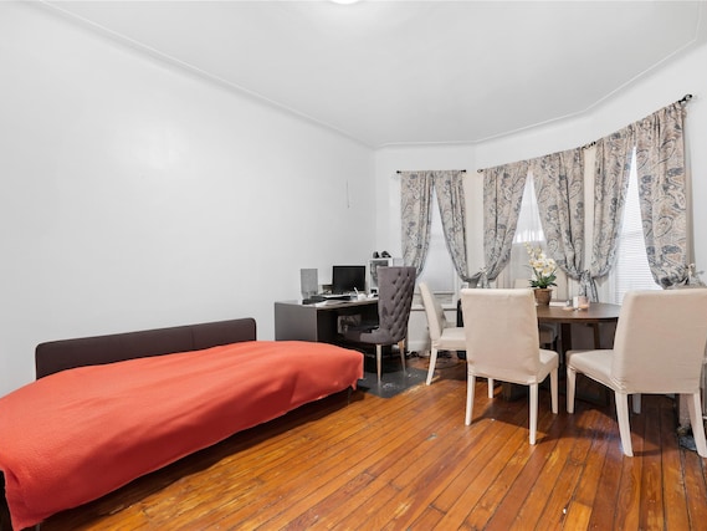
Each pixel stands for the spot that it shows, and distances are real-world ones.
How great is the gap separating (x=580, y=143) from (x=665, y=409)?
2.85 m

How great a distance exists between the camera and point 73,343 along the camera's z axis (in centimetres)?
248

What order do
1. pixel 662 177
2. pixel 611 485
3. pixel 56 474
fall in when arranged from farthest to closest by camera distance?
pixel 662 177 > pixel 611 485 > pixel 56 474

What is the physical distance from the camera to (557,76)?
3144 millimetres

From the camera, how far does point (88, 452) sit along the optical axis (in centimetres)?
154

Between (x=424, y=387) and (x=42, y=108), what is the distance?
11.9ft

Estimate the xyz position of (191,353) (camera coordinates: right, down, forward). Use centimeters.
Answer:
(-125, 69, 278)

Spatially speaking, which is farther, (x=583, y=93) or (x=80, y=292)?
(x=583, y=93)

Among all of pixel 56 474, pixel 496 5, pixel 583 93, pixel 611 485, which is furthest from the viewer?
pixel 583 93

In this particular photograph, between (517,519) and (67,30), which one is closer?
(517,519)

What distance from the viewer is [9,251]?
2.30 meters

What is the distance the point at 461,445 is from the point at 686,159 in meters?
3.01

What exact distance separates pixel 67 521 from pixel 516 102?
15.3 ft

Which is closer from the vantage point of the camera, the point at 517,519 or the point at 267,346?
the point at 517,519

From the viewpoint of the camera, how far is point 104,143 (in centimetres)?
270

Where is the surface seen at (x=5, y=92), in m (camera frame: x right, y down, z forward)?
(-2.21, -1.10, 2.33)

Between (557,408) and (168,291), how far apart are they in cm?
323

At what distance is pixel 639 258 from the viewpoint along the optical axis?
330 cm

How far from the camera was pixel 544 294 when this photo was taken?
10.4ft

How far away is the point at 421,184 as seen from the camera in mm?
4826

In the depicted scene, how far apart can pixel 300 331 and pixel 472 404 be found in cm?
172

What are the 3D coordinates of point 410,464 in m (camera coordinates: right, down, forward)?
(0.33, 1.14, 1.98)

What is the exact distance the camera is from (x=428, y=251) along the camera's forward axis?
15.9ft
